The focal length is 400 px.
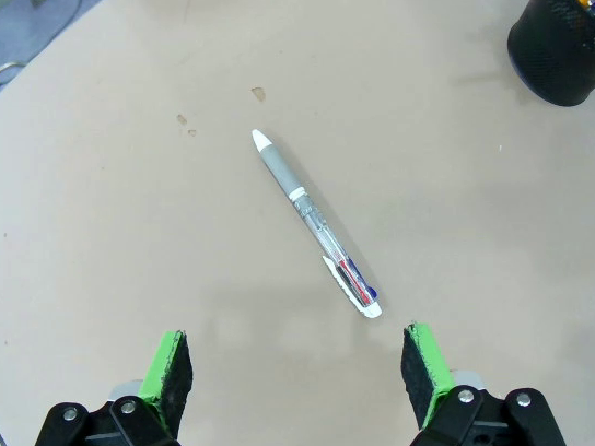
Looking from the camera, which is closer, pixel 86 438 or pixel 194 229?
pixel 86 438

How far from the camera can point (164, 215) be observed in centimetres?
25.8

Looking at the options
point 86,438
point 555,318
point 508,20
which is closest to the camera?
point 86,438

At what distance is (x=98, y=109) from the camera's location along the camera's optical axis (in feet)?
0.90

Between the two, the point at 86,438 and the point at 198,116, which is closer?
the point at 86,438

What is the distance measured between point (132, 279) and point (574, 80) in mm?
330

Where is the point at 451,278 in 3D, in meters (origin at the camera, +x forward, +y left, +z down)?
(0.234, -0.096, 0.034)

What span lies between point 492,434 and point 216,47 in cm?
28.6

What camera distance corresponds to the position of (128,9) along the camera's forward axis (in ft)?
0.94

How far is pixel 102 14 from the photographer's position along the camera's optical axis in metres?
0.29

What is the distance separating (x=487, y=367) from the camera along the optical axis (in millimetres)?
224

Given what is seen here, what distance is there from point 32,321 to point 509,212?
14.26 inches

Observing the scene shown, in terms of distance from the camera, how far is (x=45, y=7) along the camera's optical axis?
51.42 inches

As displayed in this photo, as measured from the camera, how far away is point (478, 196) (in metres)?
0.24

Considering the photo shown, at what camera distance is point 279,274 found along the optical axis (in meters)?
0.25

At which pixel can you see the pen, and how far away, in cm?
[316,223], 24.0 cm

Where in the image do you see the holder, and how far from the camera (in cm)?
(570, 36), 17.3 cm

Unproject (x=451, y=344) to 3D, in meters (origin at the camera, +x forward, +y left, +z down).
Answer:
(0.229, -0.097, 0.076)

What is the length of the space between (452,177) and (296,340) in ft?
0.47
